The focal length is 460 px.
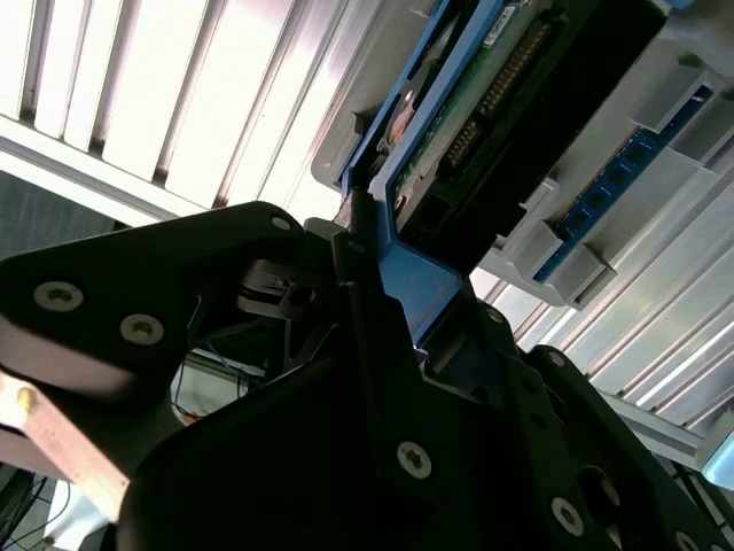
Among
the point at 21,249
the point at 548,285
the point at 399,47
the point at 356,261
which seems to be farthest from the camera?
the point at 21,249

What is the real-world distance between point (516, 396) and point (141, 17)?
265 mm

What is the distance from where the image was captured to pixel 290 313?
11.1 cm

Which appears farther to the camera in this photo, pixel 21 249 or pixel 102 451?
pixel 21 249

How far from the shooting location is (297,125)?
26.9 cm

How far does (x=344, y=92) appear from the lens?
0.849 feet

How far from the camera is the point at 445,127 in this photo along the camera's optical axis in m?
0.129

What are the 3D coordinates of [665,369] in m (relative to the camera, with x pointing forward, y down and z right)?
(0.366, 0.079, 0.244)

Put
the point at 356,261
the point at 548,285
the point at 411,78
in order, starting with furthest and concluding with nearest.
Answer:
1. the point at 548,285
2. the point at 411,78
3. the point at 356,261

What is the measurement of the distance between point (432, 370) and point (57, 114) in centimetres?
27.1

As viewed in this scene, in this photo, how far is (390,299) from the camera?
10.1cm

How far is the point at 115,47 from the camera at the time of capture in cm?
24.7

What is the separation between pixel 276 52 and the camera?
9.77 inches

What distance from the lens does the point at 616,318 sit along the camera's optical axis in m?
0.340

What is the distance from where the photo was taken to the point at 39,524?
1590 millimetres

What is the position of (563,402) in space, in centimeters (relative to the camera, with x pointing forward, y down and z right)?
(11.2, 3.2, 4.9)

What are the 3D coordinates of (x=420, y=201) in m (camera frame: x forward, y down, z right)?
(0.123, -0.019, 0.015)

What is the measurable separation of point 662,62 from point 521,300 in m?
0.167

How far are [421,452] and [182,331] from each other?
0.141 feet

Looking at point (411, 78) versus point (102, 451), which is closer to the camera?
point (102, 451)

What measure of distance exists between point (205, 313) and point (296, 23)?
0.200 meters

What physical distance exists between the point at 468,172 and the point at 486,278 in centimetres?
21.4

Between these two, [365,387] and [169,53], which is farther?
[169,53]
